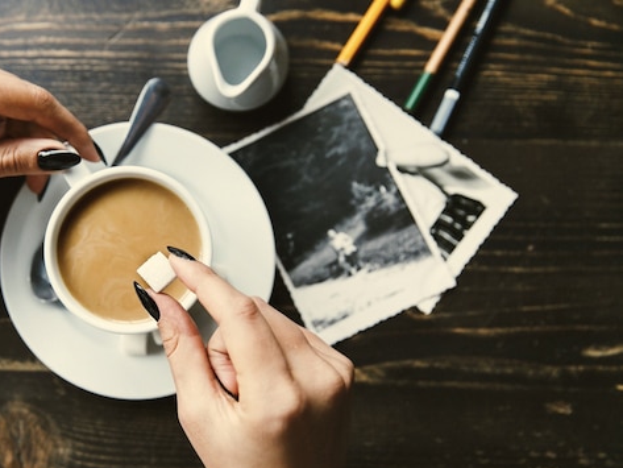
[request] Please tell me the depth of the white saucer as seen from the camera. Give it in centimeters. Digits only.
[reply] 57.4
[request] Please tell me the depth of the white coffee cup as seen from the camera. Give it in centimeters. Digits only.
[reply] 56.5
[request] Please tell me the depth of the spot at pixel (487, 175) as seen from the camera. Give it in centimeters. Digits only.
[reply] 59.9
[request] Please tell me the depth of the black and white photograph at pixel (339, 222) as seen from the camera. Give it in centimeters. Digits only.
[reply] 60.0
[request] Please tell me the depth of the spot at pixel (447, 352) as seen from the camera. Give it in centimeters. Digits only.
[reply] 59.6
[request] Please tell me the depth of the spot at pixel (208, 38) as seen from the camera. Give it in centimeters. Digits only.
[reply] 56.1
